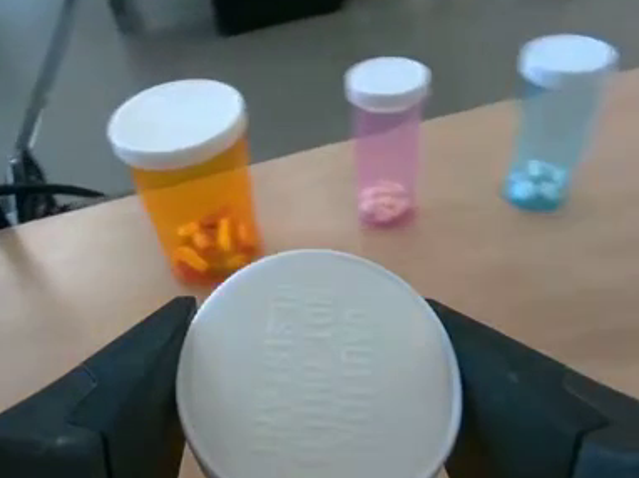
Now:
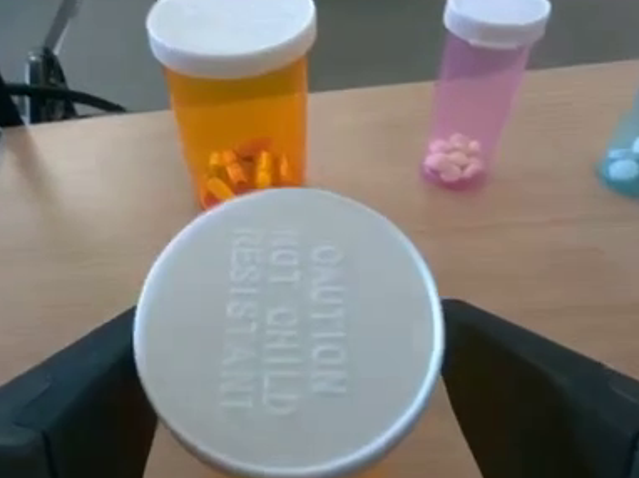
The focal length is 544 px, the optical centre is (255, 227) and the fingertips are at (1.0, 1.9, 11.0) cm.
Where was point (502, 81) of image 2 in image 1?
[405, 134]
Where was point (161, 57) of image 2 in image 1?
[123, 157]
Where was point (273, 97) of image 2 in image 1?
[223, 173]
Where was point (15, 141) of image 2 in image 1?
[5, 239]
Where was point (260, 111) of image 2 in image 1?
[214, 185]
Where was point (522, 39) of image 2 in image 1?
[410, 102]
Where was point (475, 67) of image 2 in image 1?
[381, 127]
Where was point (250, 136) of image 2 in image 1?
[208, 207]
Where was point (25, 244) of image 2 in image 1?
[26, 325]
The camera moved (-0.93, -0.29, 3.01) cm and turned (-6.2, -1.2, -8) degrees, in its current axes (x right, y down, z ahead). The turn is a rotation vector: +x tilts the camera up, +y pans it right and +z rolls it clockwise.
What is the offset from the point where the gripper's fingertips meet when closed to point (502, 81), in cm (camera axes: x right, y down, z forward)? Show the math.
Match in image 1: (405, 134)
Lens distortion: small
Without the rotation = (405, 134) rotated by (6.2, 1.2, 8) degrees = (437, 95)
Shift in x = 437 − 502 = -65 px
Pixels from centre = 437 − 255 = 182 px
Depth = (focal length × move right − pixels from centre × move ahead) ÷ shift = (544 × (-0.93) − 182 × 3.01) ÷ (-65) = (-505.92 − 547.82) ÷ (-65) = -1053.74 ÷ (-65) = 16.2 cm
Right of the camera = (x − centre x) × depth ÷ focal length = (502 − 255) × 16.2 ÷ 544 = 7.4 cm
Down from the camera = (y − centre y) × depth ÷ focal length = (81 − 227) × 16.2 ÷ 544 = -4.3 cm
From the fingertips = (right, down, depth) − fingertips = (7.4, -4.3, 16.2) − (1.0, 1.9, 11.0) = (6.4, -6.2, 5.2) cm
Is that point where the fingertips would close? no
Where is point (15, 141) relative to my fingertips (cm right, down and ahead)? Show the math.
Match in image 1: (5, 239)
Lens distortion: small, but there's too little parallax to triangulate reliably
Estimated depth ≈ 21.8 cm
Right of the camera = (x − centre x) × depth ÷ focal length = (15 − 255) × 21.8 ÷ 544 = -9.6 cm
Down from the camera = (y − centre y) × depth ÷ focal length = (141 − 227) × 21.8 ÷ 544 = -3.4 cm
From the fingertips = (right, down, depth) − fingertips = (-9.6, -3.4, 21.8) − (1.0, 1.9, 11.0) = (-10.6, -5.3, 10.8) cm
Is that point where the fingertips would close? no
